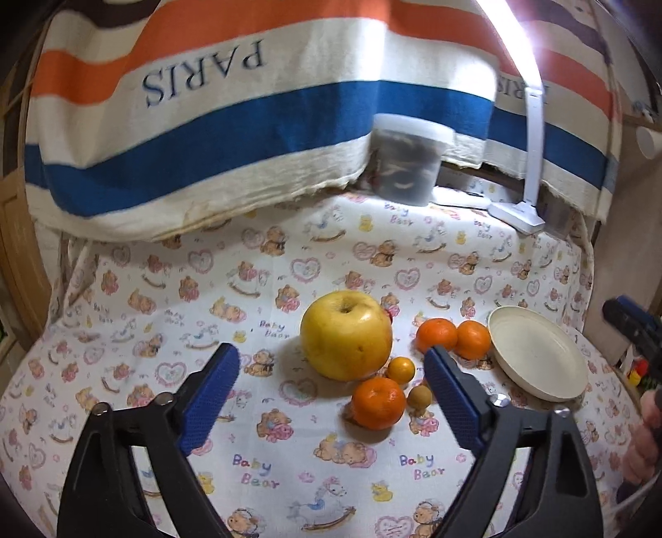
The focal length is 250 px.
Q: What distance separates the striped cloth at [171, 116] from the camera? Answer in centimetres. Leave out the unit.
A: 16.9
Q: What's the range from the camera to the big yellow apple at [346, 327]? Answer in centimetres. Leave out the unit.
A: 20.4
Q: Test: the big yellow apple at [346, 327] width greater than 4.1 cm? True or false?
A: true
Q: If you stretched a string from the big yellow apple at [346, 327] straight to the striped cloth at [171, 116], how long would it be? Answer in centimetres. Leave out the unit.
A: 25.3
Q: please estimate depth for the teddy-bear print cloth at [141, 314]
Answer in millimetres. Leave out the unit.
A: 274
